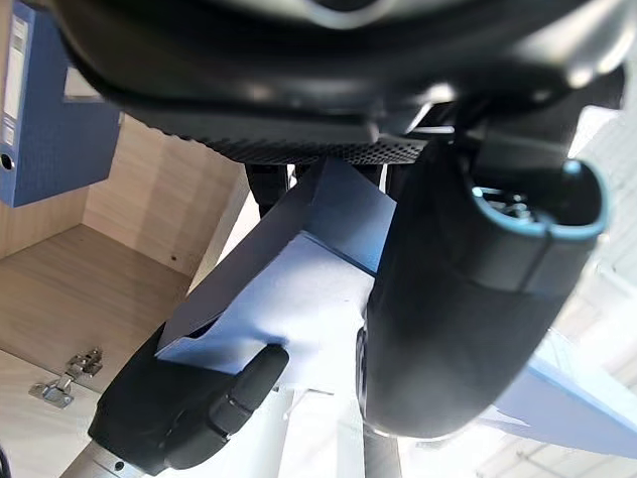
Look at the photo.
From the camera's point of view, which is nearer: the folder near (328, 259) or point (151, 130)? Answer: folder near (328, 259)
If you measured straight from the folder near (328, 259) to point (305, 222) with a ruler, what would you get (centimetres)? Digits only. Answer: 1.2
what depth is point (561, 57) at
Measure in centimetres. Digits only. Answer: 4.0
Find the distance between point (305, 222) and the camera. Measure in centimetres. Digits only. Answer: 7.9
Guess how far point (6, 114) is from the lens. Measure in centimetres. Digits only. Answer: 42.8
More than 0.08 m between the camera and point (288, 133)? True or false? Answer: False
